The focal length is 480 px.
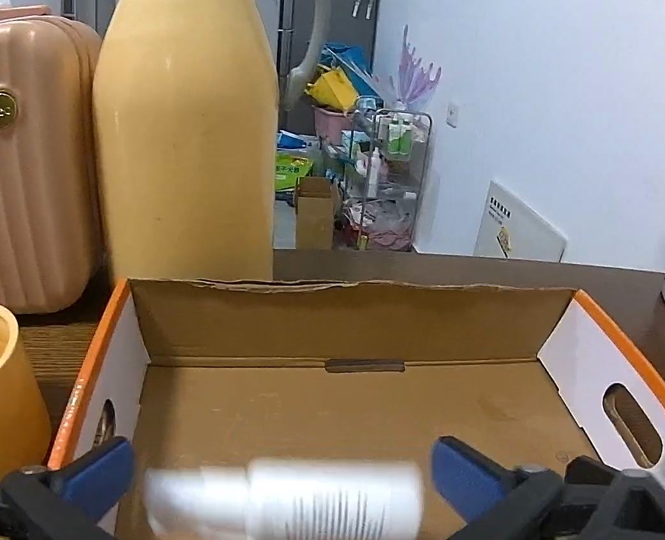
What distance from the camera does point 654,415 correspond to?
23.9cm

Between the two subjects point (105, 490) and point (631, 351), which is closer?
point (105, 490)

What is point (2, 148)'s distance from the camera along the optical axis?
0.26 meters

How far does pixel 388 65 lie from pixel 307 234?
1.10m

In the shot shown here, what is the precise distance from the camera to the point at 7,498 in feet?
0.23

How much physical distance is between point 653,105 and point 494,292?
80.3 centimetres

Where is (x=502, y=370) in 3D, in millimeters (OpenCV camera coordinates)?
(133, 74, 349)

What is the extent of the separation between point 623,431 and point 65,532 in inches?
12.46

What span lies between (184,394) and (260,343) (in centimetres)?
6.2

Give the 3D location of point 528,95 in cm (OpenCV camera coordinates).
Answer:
(57.1, -51.2, 123.7)

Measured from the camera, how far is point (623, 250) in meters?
0.90

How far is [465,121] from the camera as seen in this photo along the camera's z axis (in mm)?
1621

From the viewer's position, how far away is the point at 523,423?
0.30 metres

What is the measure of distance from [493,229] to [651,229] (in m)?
0.62

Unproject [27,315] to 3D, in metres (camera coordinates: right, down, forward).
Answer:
(-0.255, 0.033, 0.340)

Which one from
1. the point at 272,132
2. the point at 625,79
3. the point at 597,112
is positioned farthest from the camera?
the point at 597,112

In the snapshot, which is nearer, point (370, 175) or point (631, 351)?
point (631, 351)

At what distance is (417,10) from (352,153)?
78.2 centimetres

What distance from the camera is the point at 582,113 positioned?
101.3cm

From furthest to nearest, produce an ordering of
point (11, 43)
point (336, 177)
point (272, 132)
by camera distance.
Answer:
1. point (336, 177)
2. point (272, 132)
3. point (11, 43)

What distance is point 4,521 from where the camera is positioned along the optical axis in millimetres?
69

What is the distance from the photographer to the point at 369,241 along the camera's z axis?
7.020 ft

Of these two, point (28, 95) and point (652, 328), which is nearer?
point (28, 95)
